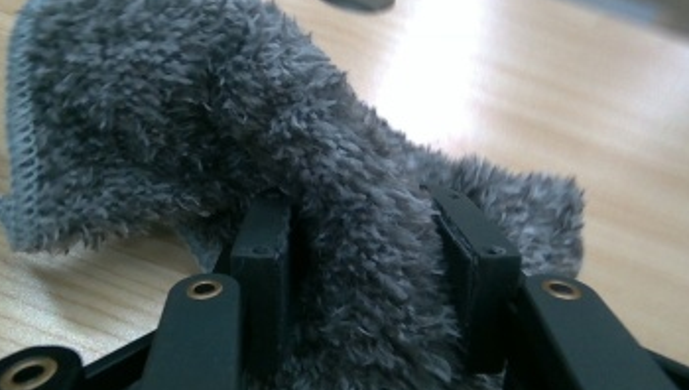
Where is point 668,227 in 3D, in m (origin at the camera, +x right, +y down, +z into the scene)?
(0.126, 0.013, 0.172)

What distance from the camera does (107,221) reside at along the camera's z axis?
0.09 metres

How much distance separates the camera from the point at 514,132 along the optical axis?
0.19 meters

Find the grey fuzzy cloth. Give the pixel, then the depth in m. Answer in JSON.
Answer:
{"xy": [231, 127], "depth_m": 0.088}

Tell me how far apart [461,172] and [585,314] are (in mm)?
60

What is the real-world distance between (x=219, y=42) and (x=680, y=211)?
0.19 metres

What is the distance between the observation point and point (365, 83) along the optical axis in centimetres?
18.2

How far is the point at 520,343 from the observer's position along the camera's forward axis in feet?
0.23

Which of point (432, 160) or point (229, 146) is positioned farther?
point (432, 160)

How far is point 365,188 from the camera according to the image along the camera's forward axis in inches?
3.27

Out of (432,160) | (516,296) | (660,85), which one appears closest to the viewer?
(516,296)

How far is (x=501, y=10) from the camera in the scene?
25.6 cm

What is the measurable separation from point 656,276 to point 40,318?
0.624 feet

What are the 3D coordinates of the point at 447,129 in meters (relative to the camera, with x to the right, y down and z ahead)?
(0.042, -0.027, 0.177)

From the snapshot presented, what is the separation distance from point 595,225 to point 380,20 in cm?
13.6

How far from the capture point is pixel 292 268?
8.3 centimetres

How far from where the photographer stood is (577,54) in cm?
24.4

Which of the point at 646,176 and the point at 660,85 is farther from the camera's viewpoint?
the point at 660,85
